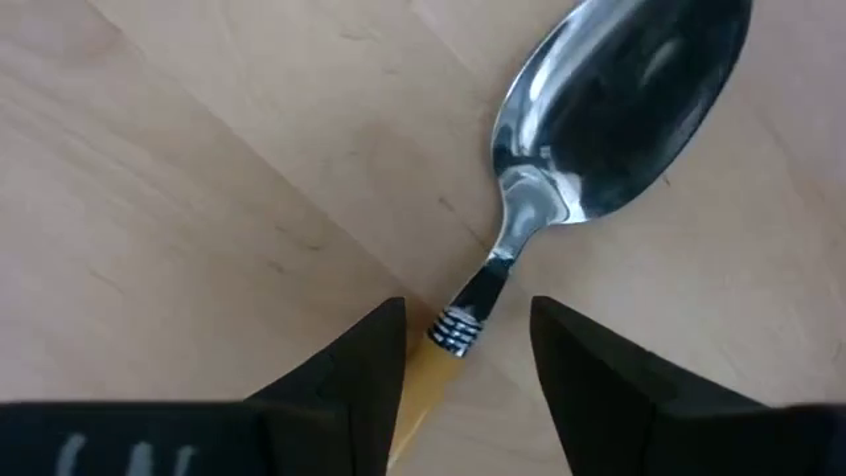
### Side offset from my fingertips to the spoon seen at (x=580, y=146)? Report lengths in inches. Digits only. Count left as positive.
-1.0

